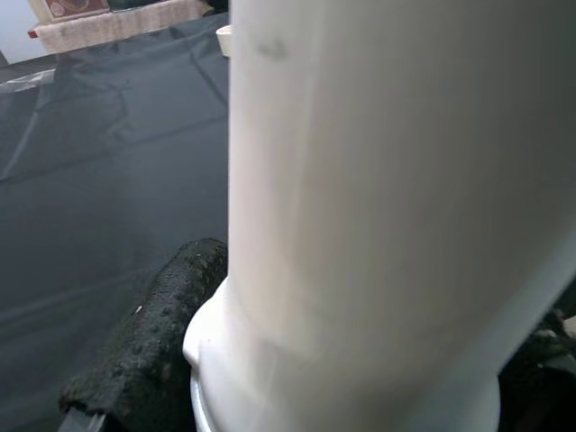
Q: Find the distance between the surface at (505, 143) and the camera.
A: Estimated at 4.0 centimeters.
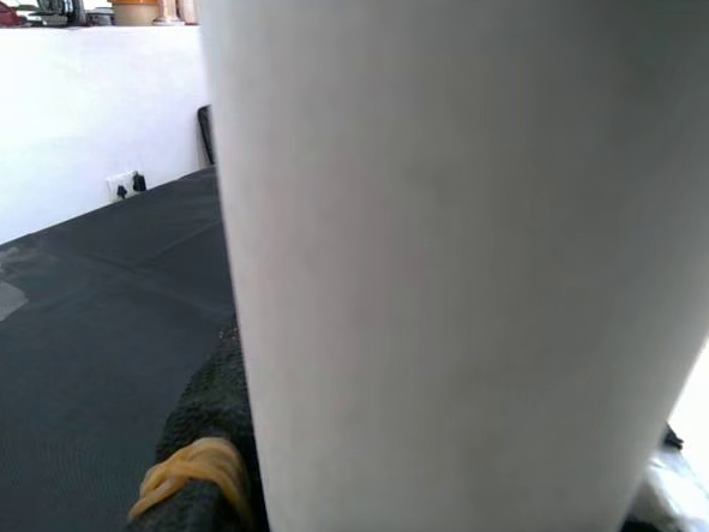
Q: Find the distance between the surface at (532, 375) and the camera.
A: Estimated at 5.2 centimeters.
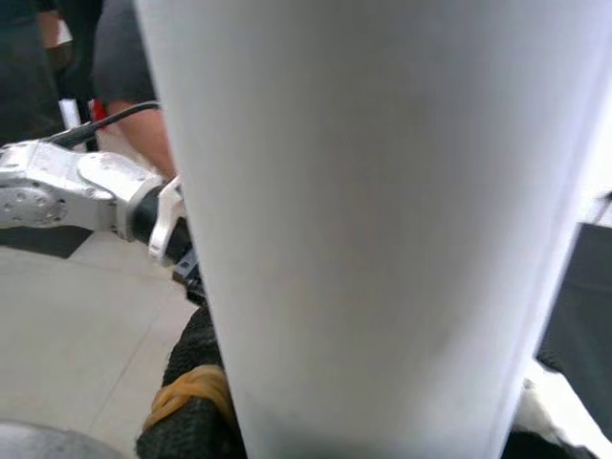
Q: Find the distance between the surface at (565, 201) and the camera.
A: Estimated at 4.6 centimeters.
